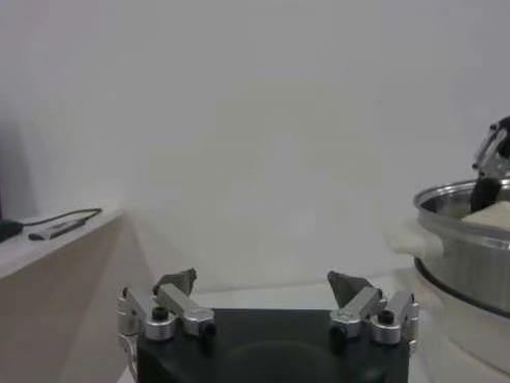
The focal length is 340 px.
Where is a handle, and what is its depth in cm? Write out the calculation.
Position in the image: (409, 238)
Opposite edges: (384, 238), (438, 238)
Size in the image = 438 - 384 = 54 px
Real size ≈ 5.2 cm
Depth = focal length * real size / size in the image = 340 * 5.2 / 54 = 32.7 cm
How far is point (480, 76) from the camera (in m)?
0.631
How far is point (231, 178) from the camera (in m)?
0.703
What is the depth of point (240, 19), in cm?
66.0
